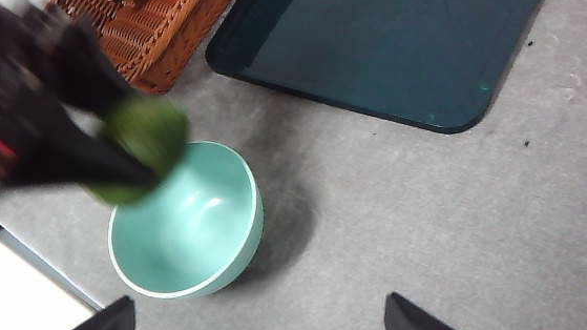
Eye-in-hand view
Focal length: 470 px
the avocado at column 148, row 139 along-axis distance ahead of gripper ... 15 cm
fingertip approach offset of the dark tray at column 377, row 31 ... 32 cm
the avocado at column 148, row 139 sideways correction ... Left: 6 cm
